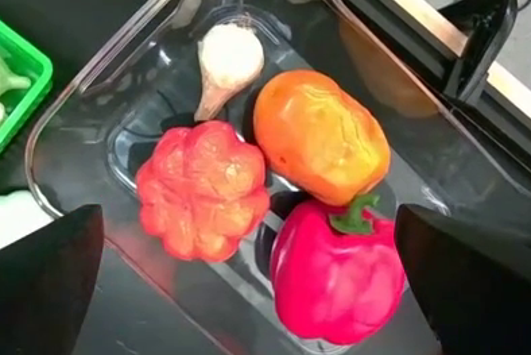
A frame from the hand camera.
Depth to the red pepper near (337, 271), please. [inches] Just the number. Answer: 9.4
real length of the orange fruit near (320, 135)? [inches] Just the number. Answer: 3.4
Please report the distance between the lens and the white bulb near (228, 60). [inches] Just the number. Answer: 10.3
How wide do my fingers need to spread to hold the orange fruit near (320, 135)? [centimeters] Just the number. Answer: 5.9
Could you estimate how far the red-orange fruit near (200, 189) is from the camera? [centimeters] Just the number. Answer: 24.0
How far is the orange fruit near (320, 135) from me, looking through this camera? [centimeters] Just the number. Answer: 24.4
